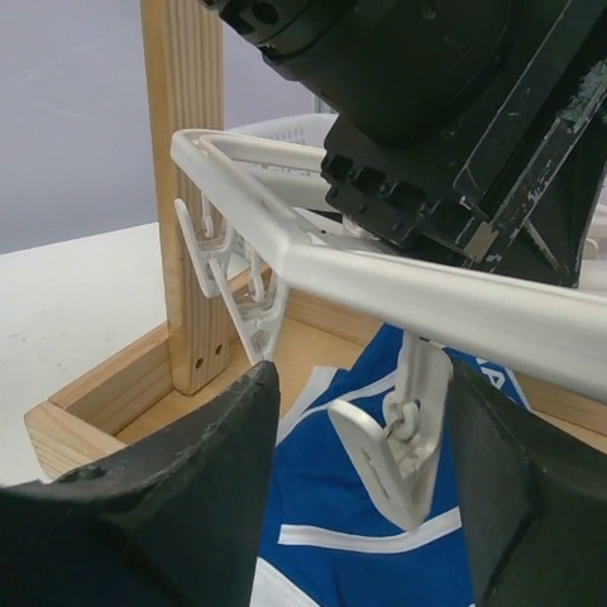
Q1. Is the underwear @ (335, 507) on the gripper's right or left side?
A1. left

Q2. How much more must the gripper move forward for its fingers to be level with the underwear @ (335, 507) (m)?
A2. about 0.007 meters

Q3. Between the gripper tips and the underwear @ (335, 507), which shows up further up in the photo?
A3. the gripper tips

